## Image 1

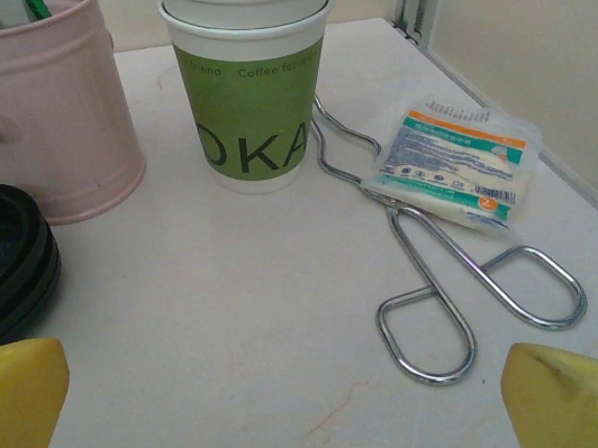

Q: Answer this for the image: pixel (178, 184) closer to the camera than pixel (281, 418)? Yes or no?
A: no
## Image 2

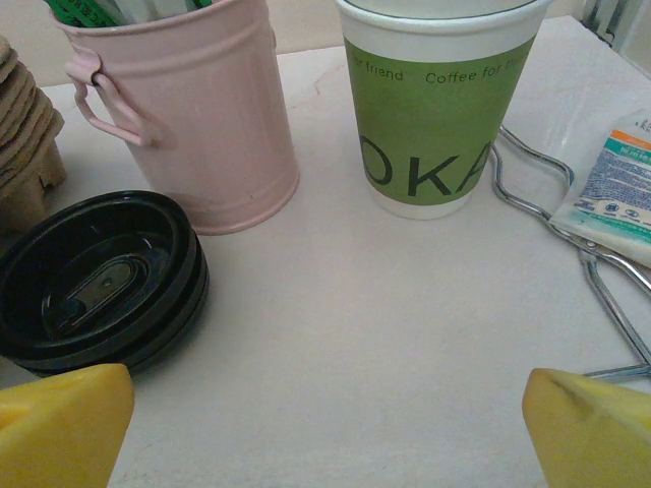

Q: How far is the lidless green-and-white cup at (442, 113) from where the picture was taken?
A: approx. 16.4 cm
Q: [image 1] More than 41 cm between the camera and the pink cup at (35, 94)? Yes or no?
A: no
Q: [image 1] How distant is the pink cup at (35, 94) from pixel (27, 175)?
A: approx. 4.9 cm
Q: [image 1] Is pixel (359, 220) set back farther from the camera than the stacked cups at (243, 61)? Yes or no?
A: yes
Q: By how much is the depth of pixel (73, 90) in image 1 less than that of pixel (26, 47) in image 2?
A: 18.8 cm
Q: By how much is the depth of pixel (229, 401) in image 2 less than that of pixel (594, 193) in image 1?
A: 17.1 cm
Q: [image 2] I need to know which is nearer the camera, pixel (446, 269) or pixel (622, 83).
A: pixel (446, 269)
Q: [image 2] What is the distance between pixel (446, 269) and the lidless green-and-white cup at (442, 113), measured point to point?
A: approx. 7.7 cm
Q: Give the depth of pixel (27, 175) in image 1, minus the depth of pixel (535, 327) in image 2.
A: 5.2 cm
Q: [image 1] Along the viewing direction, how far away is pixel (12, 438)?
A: approx. 7.7 cm
